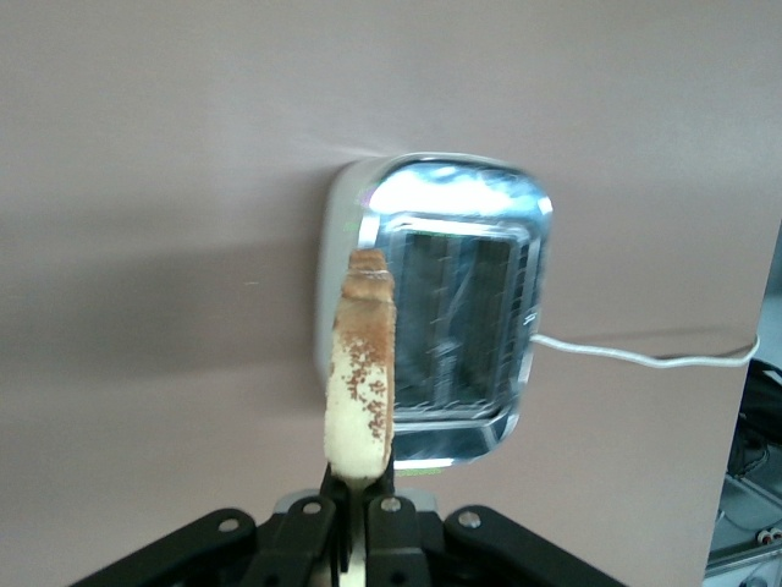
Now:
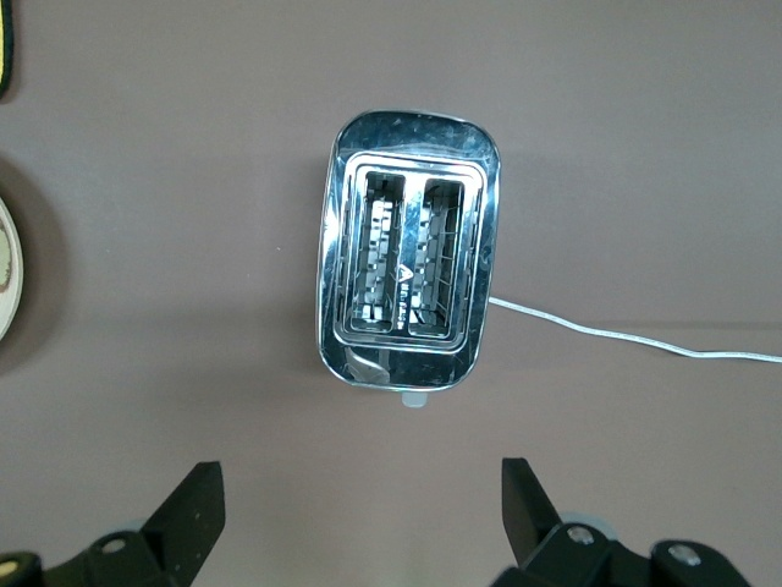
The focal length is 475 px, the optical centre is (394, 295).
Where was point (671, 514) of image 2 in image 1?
[630, 498]
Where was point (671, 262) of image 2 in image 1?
[644, 274]
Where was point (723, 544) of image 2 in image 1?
[666, 514]
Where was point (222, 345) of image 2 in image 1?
[184, 405]
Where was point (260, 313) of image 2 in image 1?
[230, 364]
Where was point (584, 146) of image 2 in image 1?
[575, 161]
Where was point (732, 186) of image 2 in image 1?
[697, 200]
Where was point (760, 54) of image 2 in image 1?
[728, 70]
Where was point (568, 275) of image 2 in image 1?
[556, 294]
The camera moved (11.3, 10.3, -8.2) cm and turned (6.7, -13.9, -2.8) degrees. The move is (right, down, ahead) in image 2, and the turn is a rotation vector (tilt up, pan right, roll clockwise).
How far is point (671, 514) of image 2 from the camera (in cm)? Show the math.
Same point in image 1: (630, 498)
Lens distortion: small
With the camera's turn undone = (630, 498) rotated by (-6.7, 13.9, 2.8) degrees = (806, 630)
Parallax in x = 806 − 671 = 135 px
Pixels from centre = 806 − 394 = 412 px
Depth = (focal length × move right − pixels from centre × move ahead) ÷ parallax = (475 × 11.3 − 412 × (-8.2)) ÷ 135 = (5367.5 − (-3378.4)) ÷ 135 = 8745.9 ÷ 135 = 64.8 cm
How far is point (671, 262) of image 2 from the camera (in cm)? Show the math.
Same point in image 1: (644, 274)
Lens distortion: small
With the camera's turn undone = (644, 274) rotated by (-6.7, 13.9, 2.8) degrees = (817, 349)
Parallax in x = 817 − 671 = 146 px
Pixels from centre = 817 − 394 = 423 px
Depth = (focal length × move right − pixels from centre × move ahead) ÷ parallax = (475 × 11.3 − 423 × (-8.2)) ÷ 146 = (5367.5 − (-3468.6)) ÷ 146 = 8836.1 ÷ 146 = 60.5 cm
